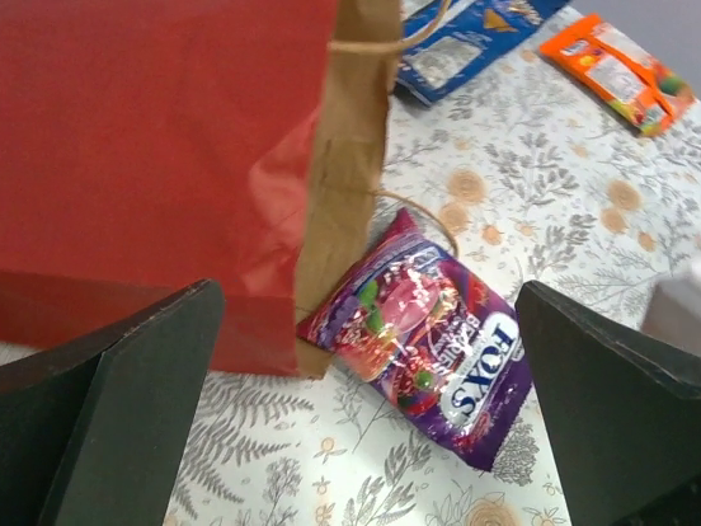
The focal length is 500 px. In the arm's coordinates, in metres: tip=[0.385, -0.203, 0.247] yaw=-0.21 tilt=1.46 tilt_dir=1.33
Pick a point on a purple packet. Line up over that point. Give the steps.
Purple packet: pixel (365, 297)
Spot straight below the gripper: (296, 434)
Error right in the picture ≈ 0.040 m
Error up in the picture ≈ 0.091 m
Picture right, in the arm's axes = (cos(yaw), sin(yaw)) = (cos(-0.21), sin(-0.21)) = (0.978, -0.208)
Picture up, in the arm's axes = (-sin(yaw), cos(yaw)) = (0.208, 0.978)
Move = error right * picture right + error up * picture up = 0.040 * (0.978, -0.208) + 0.091 * (0.208, 0.978) = (0.058, 0.081) m
Goal = tip + move = (0.385, -0.203) + (0.058, 0.081) = (0.443, -0.122) m
Distance to move = sqrt(0.058^2 + 0.081^2) = 0.100 m
Lined up before moving (within 0.02 m)? 0.100 >= 0.02, so no
